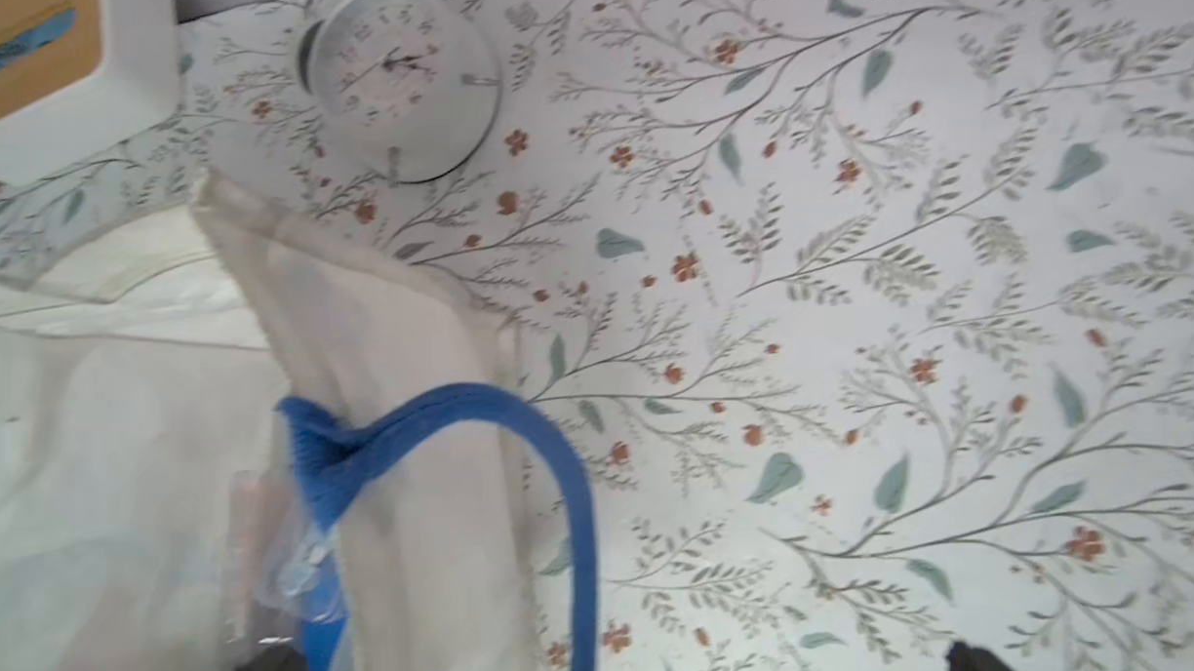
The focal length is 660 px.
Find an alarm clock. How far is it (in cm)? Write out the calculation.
Location: (400, 79)
Edge pixels: (325, 8), (476, 150)
Size in the image = sqrt((476 - 325)^2 + (150 - 8)^2) = 207 px
Real size ≈ 13.1 cm
Depth = focal length * real size / size in the image = 660 * 13.1 / 207 = 41.8 cm
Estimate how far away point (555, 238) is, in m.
0.423
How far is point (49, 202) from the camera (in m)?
0.541
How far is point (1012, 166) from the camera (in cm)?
36.5
